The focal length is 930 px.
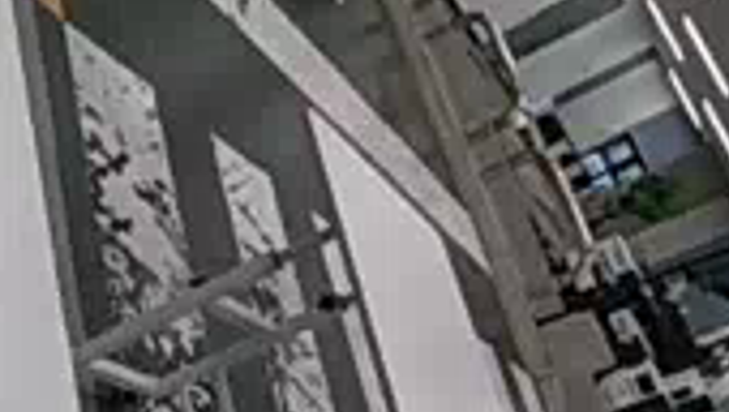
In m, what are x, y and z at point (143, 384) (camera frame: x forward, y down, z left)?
(1.902, 0.374, 0.466)

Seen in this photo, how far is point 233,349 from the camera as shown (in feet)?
6.347

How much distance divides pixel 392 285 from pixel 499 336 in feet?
15.841

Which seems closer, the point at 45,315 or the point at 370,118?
the point at 45,315

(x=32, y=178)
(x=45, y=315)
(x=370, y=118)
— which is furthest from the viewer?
(x=370, y=118)

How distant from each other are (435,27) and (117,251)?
271.92 inches

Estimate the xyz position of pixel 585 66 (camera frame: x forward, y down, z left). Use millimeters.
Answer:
(11871, -1678, -2666)

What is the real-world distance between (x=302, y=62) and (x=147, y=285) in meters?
2.405

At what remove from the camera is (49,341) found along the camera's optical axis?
0.600 metres

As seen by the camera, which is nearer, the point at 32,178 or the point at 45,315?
the point at 45,315

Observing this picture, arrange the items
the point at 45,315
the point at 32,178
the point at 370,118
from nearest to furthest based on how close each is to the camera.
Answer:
the point at 45,315 → the point at 32,178 → the point at 370,118

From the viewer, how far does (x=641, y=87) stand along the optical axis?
1202.5 centimetres

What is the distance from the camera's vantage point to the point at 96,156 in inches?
91.83

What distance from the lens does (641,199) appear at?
40.320ft

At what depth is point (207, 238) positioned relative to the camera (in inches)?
107.46

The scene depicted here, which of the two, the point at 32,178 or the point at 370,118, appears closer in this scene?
the point at 32,178

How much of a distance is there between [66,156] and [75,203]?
131 mm

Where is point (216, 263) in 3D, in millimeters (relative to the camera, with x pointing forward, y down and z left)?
(2690, 172, 437)

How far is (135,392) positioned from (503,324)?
4.767 meters

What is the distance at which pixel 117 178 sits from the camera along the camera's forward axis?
239.5cm

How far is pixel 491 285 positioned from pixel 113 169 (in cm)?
450.7

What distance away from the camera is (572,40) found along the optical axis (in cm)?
1167.2

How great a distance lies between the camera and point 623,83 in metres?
11.987
